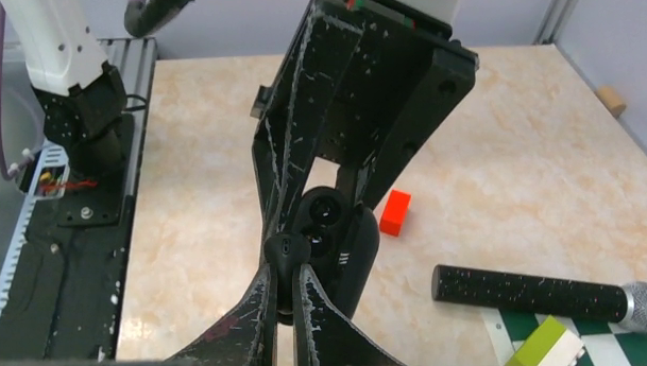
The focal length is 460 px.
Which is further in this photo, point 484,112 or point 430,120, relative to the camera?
point 484,112

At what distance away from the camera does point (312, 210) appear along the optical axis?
0.692ft

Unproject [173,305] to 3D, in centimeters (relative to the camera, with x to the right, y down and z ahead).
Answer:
(-15.7, 12.8, 46.6)

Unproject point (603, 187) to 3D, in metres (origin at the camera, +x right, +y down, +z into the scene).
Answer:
(0.372, 0.007, 0.626)

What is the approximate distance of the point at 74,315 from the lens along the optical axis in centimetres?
44.8

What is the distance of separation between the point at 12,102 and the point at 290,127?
0.65 metres

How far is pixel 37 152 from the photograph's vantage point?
0.60 m

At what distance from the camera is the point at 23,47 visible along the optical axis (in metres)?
0.44

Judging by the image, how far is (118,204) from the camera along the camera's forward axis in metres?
0.54

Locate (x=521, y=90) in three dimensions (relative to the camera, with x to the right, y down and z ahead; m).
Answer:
(0.316, -0.147, 0.763)

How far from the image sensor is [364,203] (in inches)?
8.59

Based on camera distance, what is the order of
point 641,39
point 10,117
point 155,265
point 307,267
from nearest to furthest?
1. point 307,267
2. point 155,265
3. point 10,117
4. point 641,39

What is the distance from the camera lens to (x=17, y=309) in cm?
44.1

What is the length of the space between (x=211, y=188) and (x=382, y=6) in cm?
42.5

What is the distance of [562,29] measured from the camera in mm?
884

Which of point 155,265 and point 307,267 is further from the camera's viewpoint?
point 155,265

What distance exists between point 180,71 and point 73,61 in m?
0.30

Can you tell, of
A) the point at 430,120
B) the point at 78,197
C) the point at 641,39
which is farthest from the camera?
the point at 641,39

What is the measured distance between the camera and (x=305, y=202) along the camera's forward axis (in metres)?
0.20

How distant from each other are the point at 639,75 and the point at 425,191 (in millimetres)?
407

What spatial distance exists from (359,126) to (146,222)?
14.97 inches

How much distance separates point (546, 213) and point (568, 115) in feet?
0.73

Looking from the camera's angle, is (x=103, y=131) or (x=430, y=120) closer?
(x=430, y=120)
